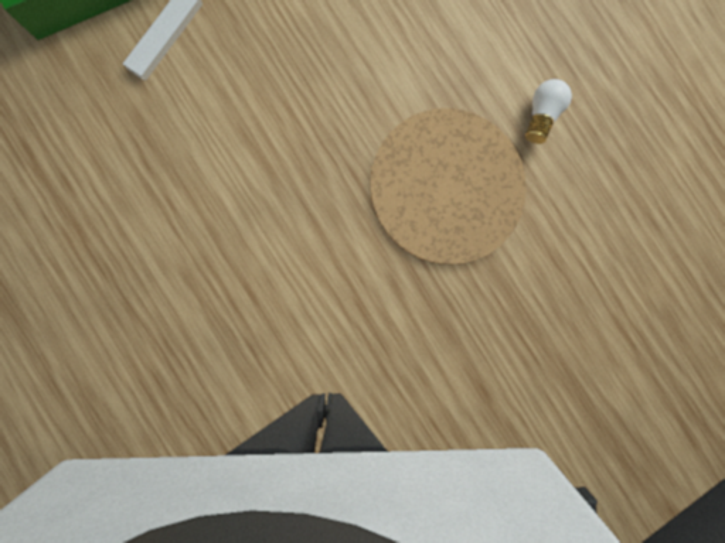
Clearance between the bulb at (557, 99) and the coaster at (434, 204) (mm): 9 mm
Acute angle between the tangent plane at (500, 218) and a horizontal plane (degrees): 0 deg
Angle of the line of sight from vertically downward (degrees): 6 deg
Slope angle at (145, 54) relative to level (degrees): 1 deg
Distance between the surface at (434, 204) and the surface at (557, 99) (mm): 99 mm
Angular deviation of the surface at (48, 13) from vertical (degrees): 0 deg
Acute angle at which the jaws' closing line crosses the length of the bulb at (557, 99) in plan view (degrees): 65 deg
